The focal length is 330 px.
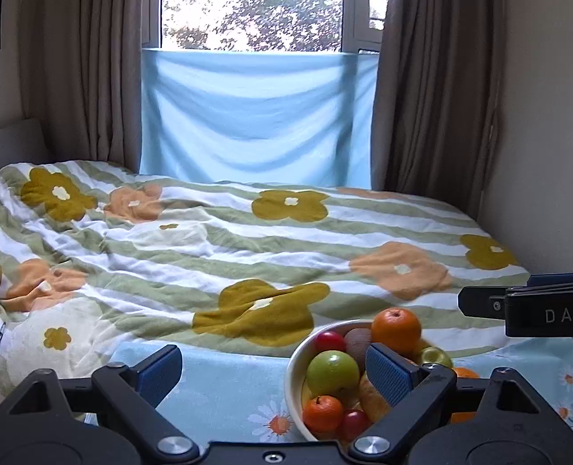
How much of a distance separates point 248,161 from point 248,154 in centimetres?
3.1

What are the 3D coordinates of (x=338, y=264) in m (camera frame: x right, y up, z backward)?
(0.141, -0.085, -0.892)

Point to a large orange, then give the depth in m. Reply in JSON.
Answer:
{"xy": [396, 329], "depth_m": 0.333}

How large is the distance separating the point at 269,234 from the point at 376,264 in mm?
329

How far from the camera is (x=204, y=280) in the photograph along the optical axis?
0.815 metres

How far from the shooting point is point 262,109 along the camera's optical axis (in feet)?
4.877

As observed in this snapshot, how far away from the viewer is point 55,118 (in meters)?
1.253

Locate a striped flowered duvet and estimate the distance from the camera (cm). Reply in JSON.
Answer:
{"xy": [233, 241], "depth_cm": 96.5}

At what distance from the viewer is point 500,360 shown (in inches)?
14.86

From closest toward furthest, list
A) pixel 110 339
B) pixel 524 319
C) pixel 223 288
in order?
pixel 524 319 < pixel 110 339 < pixel 223 288

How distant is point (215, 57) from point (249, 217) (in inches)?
33.06

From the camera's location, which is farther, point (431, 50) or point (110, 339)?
point (431, 50)

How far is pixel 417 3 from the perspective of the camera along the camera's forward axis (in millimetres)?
1088

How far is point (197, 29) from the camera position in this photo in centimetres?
133.0

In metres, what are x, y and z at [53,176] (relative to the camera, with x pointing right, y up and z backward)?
(-0.877, 0.242, -1.038)

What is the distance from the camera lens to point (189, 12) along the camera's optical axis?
4.221 ft

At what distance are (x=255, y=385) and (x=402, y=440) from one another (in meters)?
0.315

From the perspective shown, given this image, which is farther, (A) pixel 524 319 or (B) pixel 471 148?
(B) pixel 471 148

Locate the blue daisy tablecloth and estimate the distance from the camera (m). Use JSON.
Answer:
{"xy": [225, 388], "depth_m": 0.336}

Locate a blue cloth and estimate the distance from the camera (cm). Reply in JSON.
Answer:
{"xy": [257, 114], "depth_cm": 149.5}

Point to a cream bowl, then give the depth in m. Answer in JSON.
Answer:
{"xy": [293, 374], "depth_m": 0.322}

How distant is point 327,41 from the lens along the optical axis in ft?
4.521
